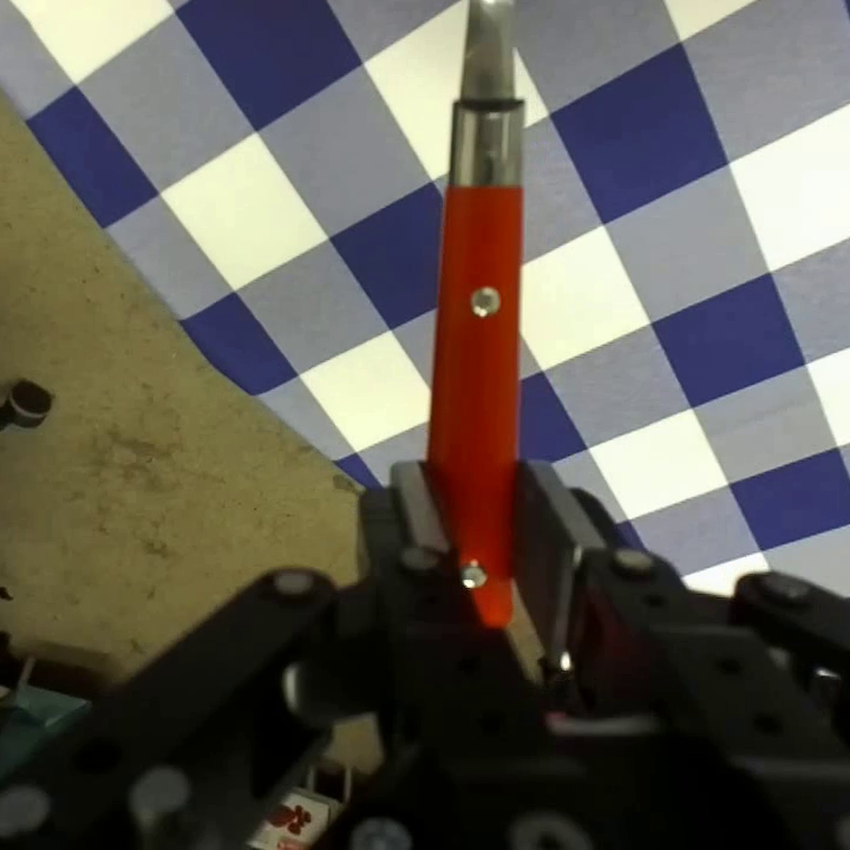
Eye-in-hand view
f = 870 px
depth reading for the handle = 15 centimeters
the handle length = 7 centimeters
